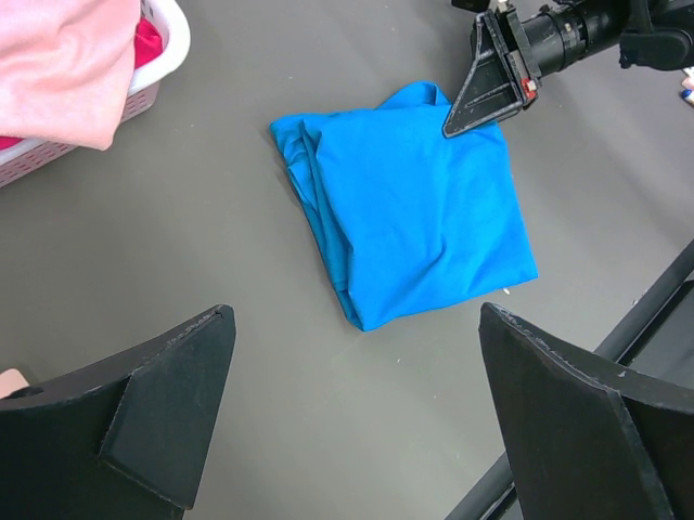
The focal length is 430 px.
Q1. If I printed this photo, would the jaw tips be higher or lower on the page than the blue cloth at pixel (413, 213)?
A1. The jaw tips are lower in the photo.

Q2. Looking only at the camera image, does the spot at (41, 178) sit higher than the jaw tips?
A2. Yes.

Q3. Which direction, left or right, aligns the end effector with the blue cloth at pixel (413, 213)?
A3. Hmm, right.

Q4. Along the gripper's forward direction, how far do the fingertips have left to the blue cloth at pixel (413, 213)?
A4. That'd be 21.7cm.

